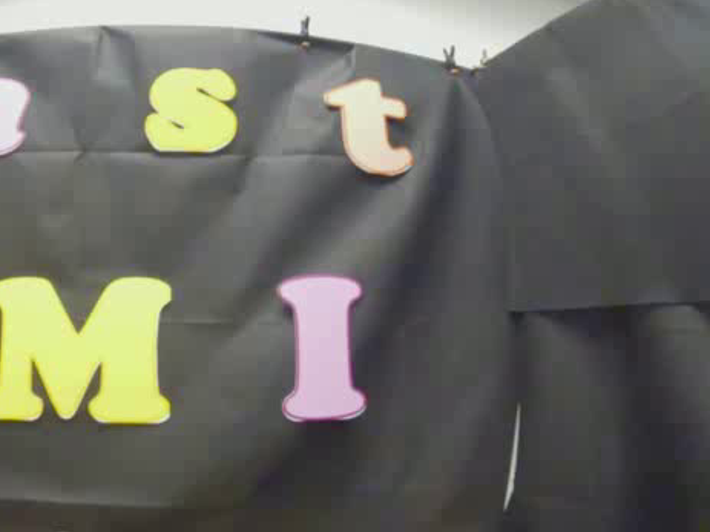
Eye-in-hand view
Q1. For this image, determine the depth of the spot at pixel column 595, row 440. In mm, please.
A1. ~796 mm

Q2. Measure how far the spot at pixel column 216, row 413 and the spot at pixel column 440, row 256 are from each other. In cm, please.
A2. ~59.2 cm

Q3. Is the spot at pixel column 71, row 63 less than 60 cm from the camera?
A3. no

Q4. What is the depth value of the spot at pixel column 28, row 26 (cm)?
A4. ~93.3 cm

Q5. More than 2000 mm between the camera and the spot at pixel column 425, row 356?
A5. no

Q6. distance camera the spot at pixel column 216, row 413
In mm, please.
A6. ~807 mm

